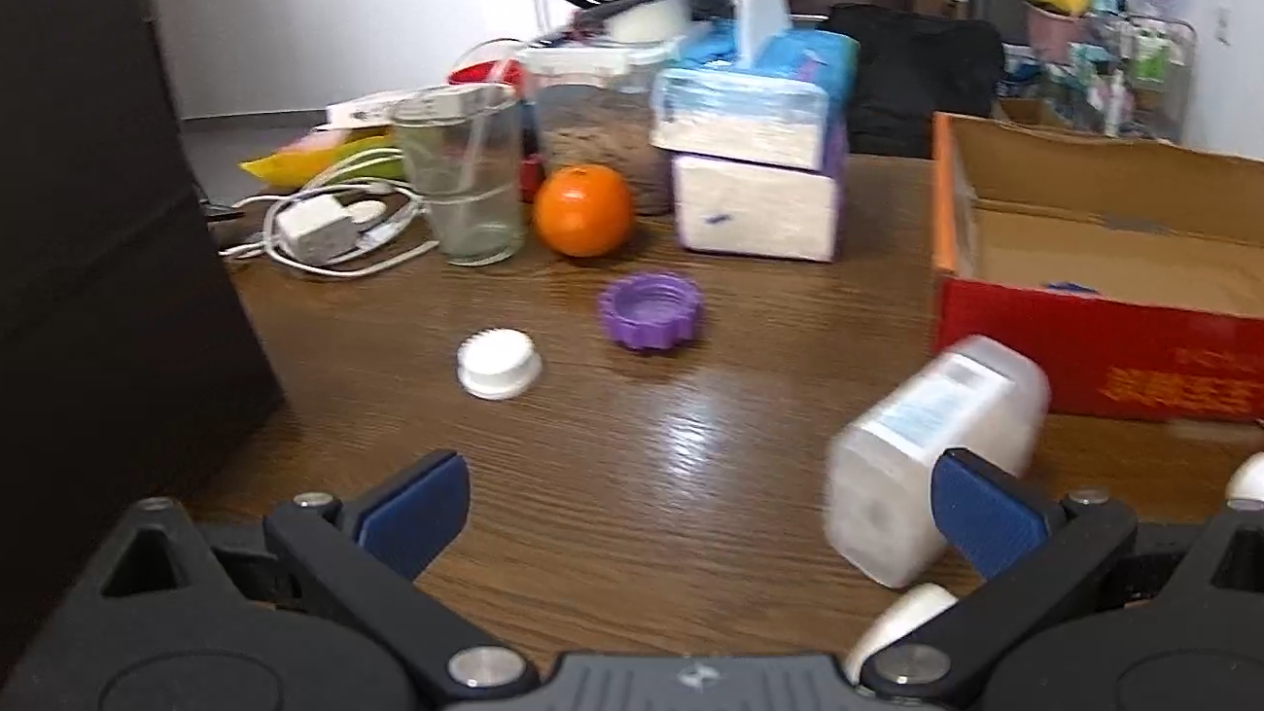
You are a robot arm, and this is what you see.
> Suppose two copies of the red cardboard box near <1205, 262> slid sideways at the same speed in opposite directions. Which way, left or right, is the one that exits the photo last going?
left
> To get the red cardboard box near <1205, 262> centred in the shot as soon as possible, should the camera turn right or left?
right
